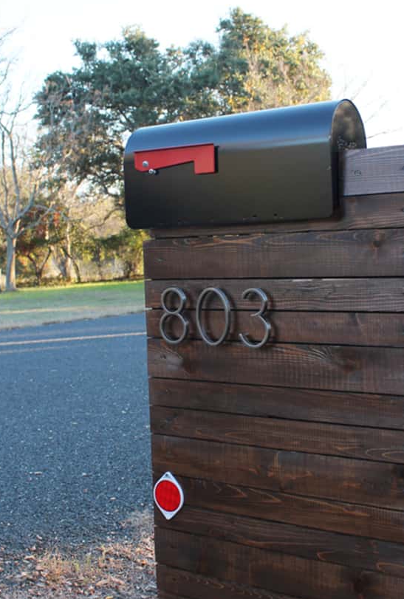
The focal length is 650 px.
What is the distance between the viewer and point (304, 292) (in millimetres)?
1826

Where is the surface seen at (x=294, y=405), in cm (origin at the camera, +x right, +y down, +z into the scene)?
(26, 30, 186)

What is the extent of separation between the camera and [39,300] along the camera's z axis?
1937 cm

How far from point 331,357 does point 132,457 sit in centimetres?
288

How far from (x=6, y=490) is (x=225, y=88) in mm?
24091

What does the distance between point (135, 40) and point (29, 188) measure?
24.2 ft

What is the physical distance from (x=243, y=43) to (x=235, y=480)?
2661 centimetres

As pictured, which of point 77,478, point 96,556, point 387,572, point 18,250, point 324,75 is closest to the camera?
point 387,572

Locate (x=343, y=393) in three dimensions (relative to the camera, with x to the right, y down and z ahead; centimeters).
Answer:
(39, 26, 178)

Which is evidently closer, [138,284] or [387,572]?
[387,572]

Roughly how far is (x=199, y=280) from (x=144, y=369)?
5658 millimetres

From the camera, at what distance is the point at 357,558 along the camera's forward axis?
70.2 inches

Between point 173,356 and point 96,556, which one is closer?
point 173,356

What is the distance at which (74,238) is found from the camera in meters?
30.5

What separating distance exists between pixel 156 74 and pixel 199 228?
25484mm

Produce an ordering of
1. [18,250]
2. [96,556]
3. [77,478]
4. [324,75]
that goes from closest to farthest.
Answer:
[96,556]
[77,478]
[324,75]
[18,250]

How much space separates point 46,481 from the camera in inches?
157

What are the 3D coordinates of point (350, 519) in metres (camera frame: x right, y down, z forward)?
(0.41, 0.61, 1.79)

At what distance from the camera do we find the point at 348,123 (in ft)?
6.04

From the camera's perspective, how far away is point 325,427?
1813 mm

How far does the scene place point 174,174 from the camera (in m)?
1.94

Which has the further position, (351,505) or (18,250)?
(18,250)

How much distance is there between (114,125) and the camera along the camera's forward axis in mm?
27623
